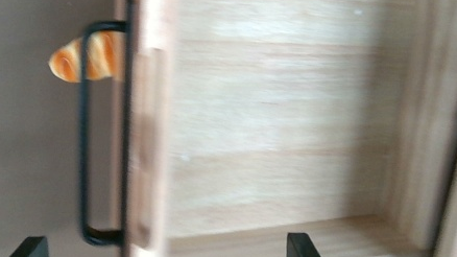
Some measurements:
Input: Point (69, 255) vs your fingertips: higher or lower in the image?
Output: lower
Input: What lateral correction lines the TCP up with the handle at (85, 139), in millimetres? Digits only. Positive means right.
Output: -66
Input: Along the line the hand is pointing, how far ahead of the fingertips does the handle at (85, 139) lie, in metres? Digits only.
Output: 0.127
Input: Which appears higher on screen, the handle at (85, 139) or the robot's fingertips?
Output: the handle at (85, 139)
